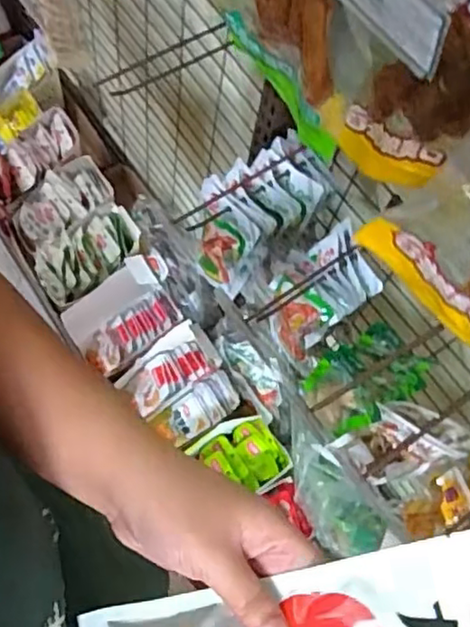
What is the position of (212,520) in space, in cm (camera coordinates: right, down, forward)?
(-1.2, 10.0, 29.7)

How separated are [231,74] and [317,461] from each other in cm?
58.1

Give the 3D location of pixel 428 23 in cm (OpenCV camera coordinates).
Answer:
(6.5, -9.9, 22.9)

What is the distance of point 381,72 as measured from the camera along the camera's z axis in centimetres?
45.4

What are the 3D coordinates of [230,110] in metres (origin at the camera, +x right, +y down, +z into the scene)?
(-0.012, -0.274, 0.866)

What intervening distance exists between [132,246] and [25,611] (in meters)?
0.944

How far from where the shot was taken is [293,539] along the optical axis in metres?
0.304

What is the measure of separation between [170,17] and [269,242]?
360 mm

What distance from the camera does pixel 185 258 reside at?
116.5cm

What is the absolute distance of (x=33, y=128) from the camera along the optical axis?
3.871 ft

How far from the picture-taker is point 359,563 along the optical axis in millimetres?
297

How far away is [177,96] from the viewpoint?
0.931 metres

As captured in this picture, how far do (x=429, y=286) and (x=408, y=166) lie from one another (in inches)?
4.01

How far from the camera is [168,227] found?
3.797 feet

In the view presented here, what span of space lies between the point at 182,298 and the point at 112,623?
2.696 feet

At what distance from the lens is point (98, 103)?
4.327ft

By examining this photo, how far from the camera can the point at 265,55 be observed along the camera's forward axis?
1.661ft
